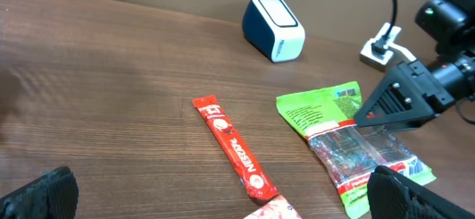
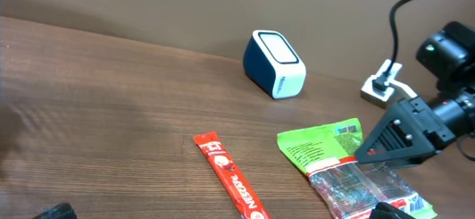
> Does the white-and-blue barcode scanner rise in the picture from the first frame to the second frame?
No.
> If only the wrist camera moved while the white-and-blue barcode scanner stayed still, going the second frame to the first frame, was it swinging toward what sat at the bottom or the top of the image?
The bottom.
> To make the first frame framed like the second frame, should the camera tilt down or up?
Up.
